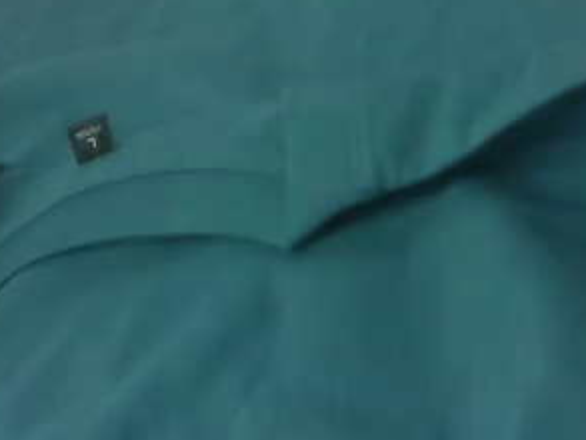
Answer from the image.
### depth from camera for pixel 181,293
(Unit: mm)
About 364 millimeters

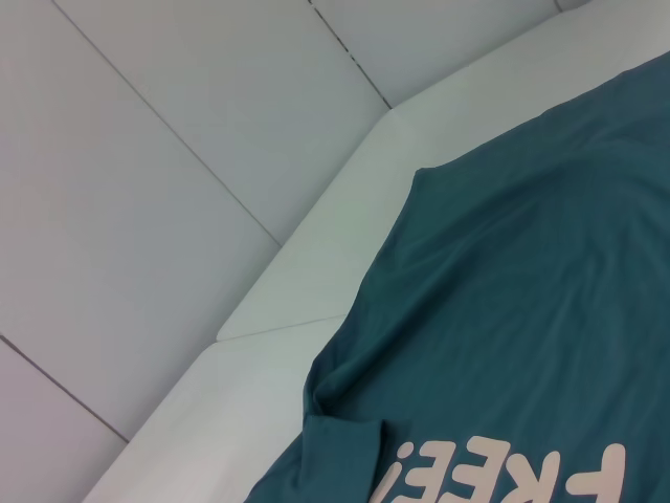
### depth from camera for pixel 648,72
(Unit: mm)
About 606 millimeters

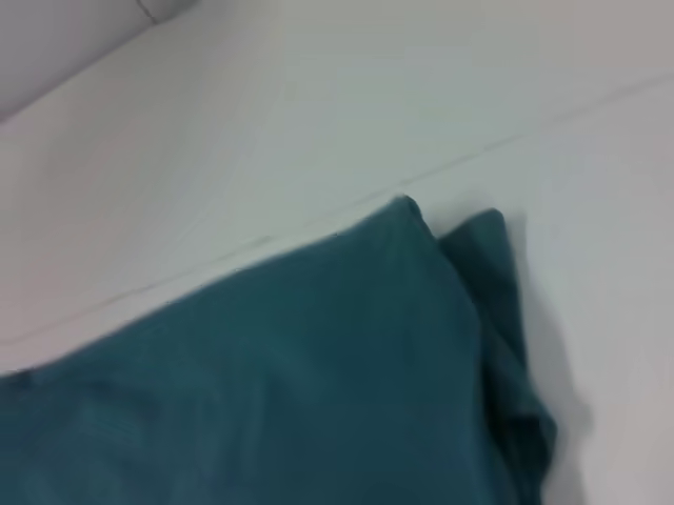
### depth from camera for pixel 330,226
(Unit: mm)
About 417 millimeters

